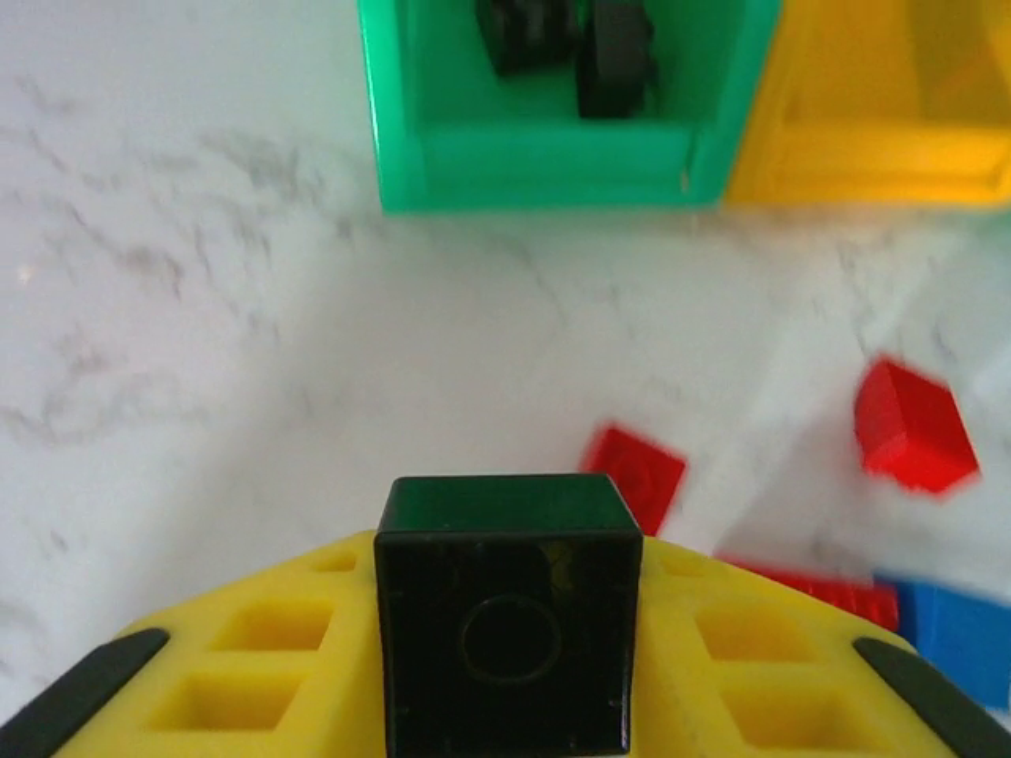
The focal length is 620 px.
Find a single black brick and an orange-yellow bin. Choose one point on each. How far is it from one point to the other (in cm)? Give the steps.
Single black brick: pixel (506, 545), depth ≈ 7.2 cm
Orange-yellow bin: pixel (885, 158), depth ≈ 22.2 cm
Gap in the image plane ≈ 17.0 cm
Depth gap = 22.2 - 7.2 = 15.0 cm
Straight-line distance = sqrt(gap in the image plane^2 + depth gap^2) = sqrt(17.0^2 + 15.0^2) = 22.7 cm
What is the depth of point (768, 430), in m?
0.245
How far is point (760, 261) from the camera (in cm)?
25.3
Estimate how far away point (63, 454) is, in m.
0.215
